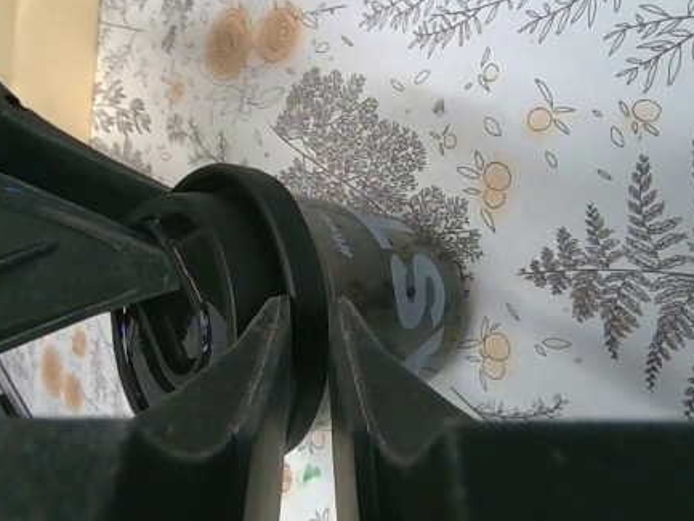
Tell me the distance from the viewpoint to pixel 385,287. 19 centimetres
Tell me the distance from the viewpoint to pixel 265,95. 31 centimetres
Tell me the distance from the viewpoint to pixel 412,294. 20 centimetres
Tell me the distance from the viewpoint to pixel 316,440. 29 centimetres
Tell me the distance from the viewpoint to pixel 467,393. 23 centimetres
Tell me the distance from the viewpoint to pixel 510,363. 22 centimetres
